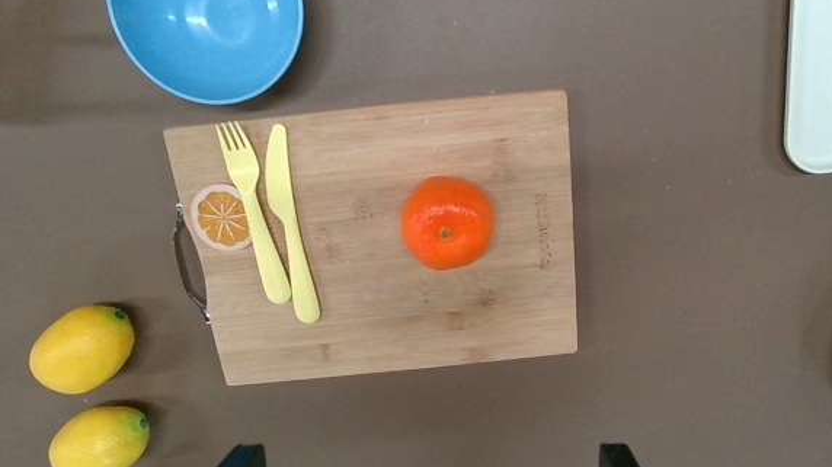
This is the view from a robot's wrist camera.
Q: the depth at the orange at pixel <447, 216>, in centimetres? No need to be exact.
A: approximately 42 cm
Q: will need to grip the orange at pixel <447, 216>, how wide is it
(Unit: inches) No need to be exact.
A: approximately 3 in
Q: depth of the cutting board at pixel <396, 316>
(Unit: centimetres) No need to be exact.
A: approximately 51 cm
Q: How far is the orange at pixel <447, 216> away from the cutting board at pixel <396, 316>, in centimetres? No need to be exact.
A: approximately 13 cm
